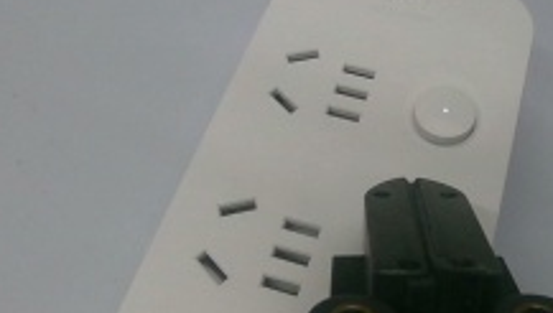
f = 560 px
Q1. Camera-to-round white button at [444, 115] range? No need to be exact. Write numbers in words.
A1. Twelve centimetres.

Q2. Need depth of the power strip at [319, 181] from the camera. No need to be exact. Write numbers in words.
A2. Twelve centimetres.

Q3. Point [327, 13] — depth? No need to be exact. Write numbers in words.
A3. Fourteen centimetres.

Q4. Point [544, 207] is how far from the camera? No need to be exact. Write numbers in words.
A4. Fourteen centimetres.

